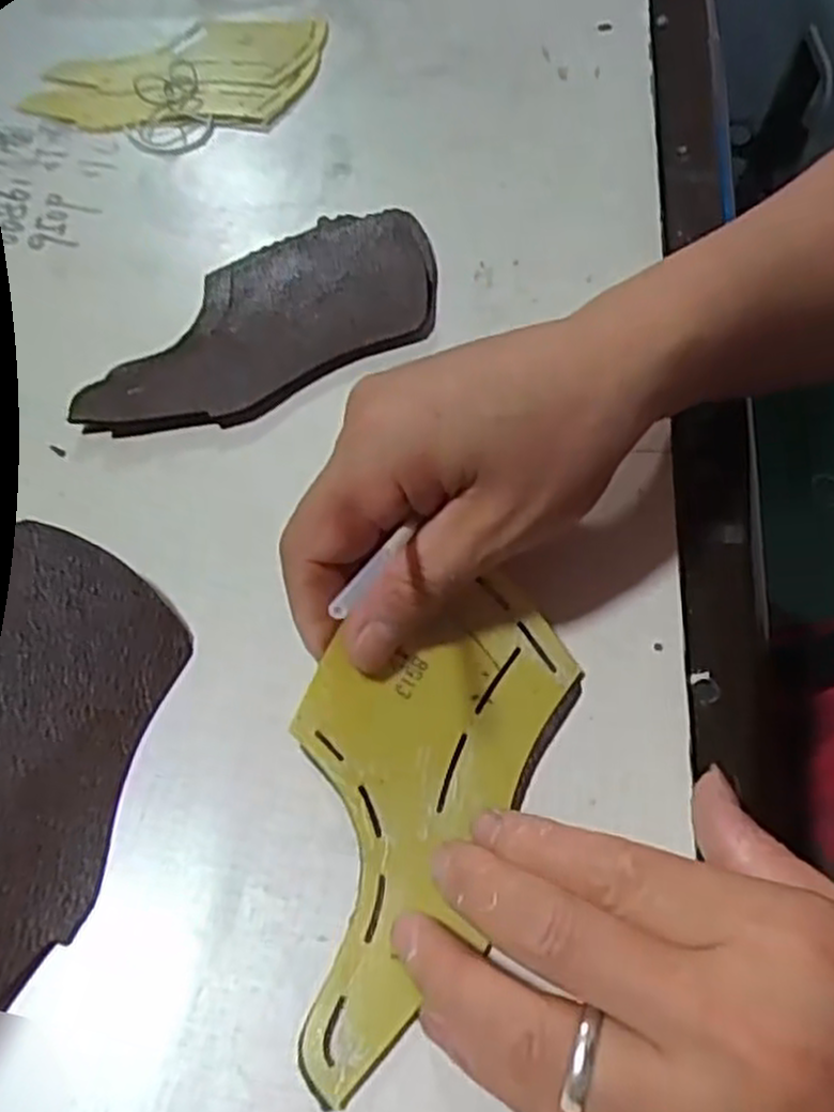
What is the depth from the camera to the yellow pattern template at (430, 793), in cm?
23.9
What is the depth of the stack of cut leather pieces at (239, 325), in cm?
34.7
